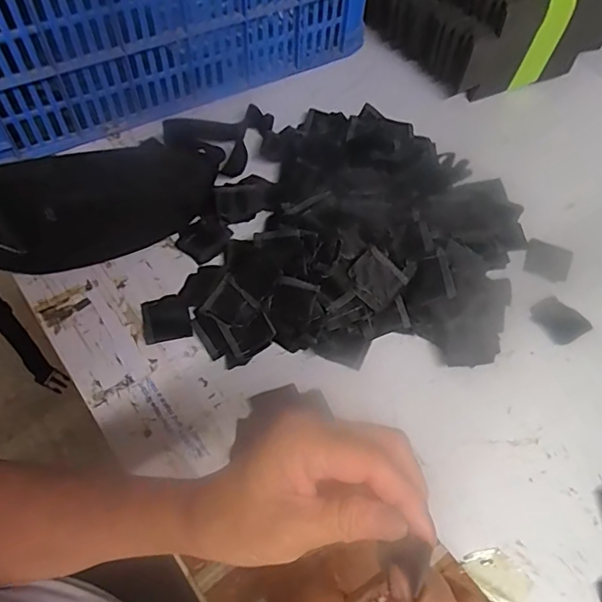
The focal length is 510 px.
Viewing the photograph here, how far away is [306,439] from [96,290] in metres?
0.42

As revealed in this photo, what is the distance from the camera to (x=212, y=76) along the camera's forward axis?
2.457 ft

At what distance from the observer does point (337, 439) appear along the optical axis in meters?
0.21

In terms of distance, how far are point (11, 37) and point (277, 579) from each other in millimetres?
603

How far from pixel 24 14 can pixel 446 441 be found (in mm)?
613

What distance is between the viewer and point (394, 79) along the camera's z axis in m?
0.79

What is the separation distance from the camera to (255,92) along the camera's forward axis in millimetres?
764

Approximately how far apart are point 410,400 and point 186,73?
1.739ft

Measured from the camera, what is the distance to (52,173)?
569 millimetres

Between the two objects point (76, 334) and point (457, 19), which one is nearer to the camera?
point (76, 334)

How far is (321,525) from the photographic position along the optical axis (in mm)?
214

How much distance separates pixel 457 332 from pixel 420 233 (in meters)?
0.11

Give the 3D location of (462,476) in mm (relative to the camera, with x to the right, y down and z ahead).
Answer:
(148, 162, 457)

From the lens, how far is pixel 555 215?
2.101ft

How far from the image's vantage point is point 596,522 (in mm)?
438

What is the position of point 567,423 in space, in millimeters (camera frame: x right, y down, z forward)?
(261, 120, 490)

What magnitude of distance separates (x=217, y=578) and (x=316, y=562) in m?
0.08

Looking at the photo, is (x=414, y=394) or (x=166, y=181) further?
(x=166, y=181)

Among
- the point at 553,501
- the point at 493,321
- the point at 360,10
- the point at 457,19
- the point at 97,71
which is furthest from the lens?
the point at 360,10

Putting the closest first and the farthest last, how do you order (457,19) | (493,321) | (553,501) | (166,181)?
(553,501)
(493,321)
(166,181)
(457,19)

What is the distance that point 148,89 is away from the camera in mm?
696

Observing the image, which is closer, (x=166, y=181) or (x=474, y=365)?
(x=474, y=365)

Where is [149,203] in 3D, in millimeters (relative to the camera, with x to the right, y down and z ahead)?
(-167, -106, 573)
